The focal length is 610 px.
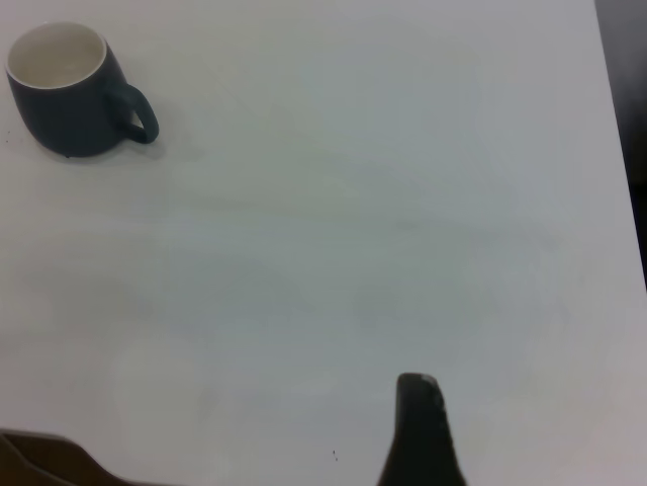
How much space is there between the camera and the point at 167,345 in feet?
1.581

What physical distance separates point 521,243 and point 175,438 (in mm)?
328

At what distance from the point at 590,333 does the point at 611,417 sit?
67 millimetres

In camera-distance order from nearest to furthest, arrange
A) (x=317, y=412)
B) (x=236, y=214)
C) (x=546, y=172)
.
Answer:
(x=317, y=412)
(x=236, y=214)
(x=546, y=172)

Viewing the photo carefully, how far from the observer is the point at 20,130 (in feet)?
1.893

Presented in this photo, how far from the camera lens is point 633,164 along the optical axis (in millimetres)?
1061

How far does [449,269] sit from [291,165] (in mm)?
173

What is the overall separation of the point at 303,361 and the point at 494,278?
0.177 meters

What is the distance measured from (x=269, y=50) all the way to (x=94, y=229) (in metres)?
0.261

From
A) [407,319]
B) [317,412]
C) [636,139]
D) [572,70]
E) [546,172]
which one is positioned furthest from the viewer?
[636,139]

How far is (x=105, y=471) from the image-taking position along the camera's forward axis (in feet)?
1.430

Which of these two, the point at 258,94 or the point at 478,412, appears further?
the point at 258,94

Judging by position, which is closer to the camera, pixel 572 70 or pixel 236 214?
pixel 236 214

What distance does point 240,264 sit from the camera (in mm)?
519

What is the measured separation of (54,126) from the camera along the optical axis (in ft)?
1.708

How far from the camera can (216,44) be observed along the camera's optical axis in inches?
25.25

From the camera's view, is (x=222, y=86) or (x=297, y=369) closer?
(x=297, y=369)

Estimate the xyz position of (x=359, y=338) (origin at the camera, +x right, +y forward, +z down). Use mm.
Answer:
(33, 491, 72)

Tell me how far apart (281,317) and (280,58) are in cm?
28.7

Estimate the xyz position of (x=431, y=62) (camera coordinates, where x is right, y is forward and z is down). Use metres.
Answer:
(0.117, 0.642, -0.193)

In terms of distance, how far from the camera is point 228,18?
661 millimetres

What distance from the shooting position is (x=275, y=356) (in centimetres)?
48.1

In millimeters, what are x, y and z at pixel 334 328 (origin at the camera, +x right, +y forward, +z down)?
(13, 494, 65)
